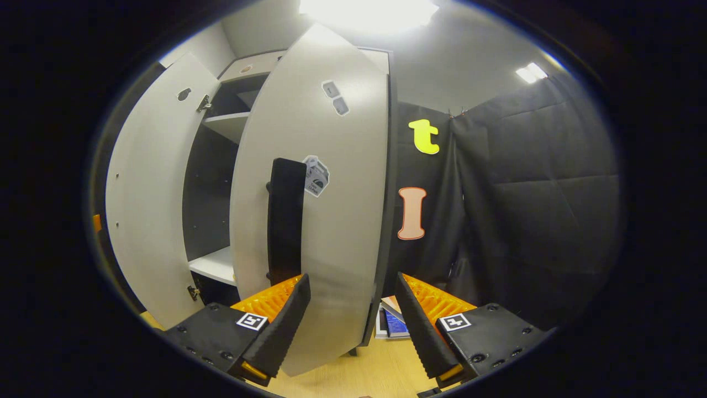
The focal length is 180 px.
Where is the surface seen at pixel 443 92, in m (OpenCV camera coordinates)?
(0.710, -1.009, 1.017)

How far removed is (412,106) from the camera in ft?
3.375

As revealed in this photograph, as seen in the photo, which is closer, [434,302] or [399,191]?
[434,302]

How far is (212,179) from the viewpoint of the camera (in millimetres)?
420

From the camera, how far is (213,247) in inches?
16.91

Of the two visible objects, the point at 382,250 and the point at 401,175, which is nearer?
the point at 382,250

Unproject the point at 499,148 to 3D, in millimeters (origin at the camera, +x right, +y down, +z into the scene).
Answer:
(723, -312, 618)

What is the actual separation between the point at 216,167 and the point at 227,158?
0.072 meters

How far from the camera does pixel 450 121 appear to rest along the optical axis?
3.383 ft

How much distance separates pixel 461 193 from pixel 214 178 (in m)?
1.192

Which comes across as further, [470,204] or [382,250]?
[470,204]

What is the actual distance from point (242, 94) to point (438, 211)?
1.117 meters

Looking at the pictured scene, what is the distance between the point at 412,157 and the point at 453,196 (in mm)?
360

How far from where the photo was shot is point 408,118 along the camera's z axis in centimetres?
100.5

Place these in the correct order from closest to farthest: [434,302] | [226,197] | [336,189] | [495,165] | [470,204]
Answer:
[434,302] < [336,189] < [226,197] < [495,165] < [470,204]

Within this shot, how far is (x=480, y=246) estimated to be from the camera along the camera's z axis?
0.722 meters

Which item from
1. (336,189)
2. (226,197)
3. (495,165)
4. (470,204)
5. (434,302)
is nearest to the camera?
(434,302)

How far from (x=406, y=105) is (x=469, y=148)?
21.65 inches

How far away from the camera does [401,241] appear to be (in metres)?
0.892

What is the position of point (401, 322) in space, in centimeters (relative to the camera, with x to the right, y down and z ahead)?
(17.1, 49.6, 49.4)

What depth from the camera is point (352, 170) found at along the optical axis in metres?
0.283

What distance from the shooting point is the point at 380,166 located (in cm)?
30.7

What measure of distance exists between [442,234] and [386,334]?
0.689 m
